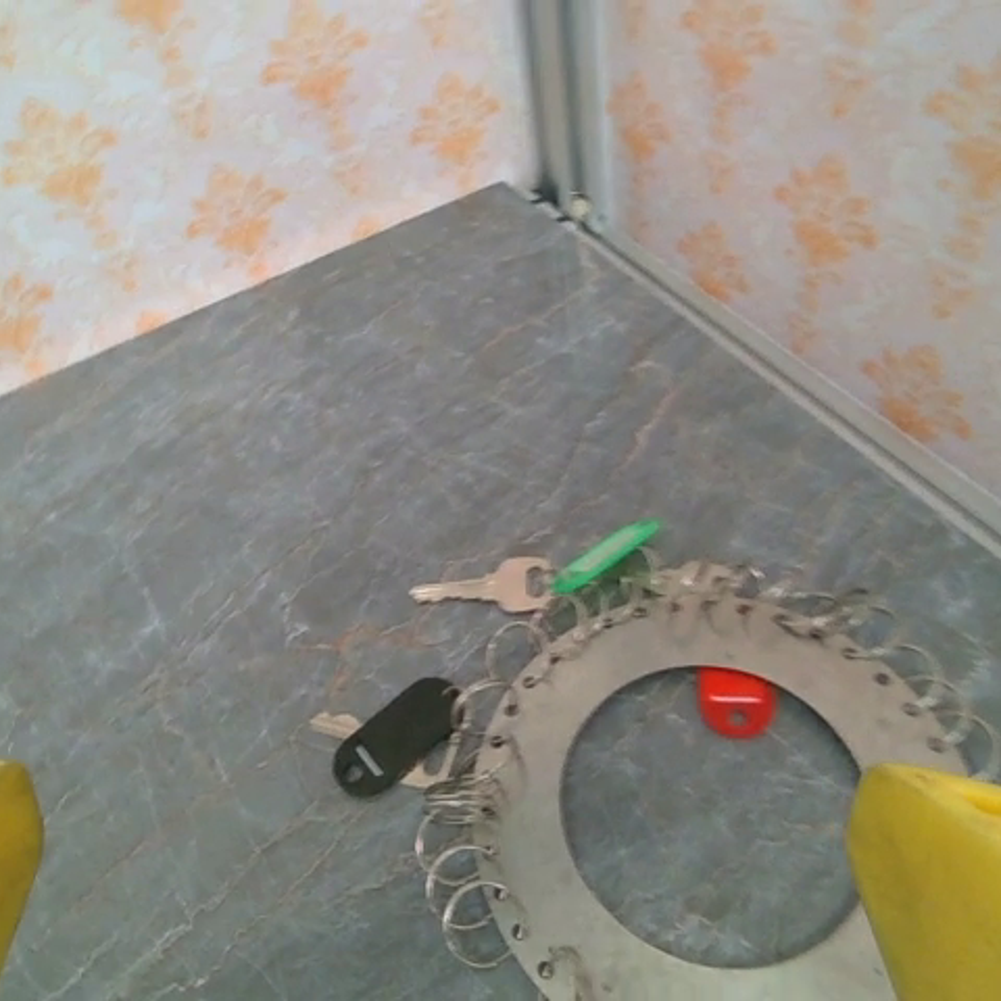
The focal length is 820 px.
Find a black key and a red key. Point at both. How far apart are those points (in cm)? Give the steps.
Black key: pixel (395, 737), depth: about 26.7 cm
Red key: pixel (728, 701), depth: about 25.5 cm
Difference across the image: about 10.6 cm
Depth difference = 26.7 - 25.5 = 1.2 cm
Total distance = sqrt(difference across the image^2 + depth difference^2) = sqrt(10.6^2 + 1.2^2) = 10.7 cm
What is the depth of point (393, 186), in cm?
49.8
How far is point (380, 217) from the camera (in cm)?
50.4
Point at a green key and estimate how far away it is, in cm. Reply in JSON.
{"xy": [605, 555], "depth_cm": 29.0}
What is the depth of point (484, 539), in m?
0.321
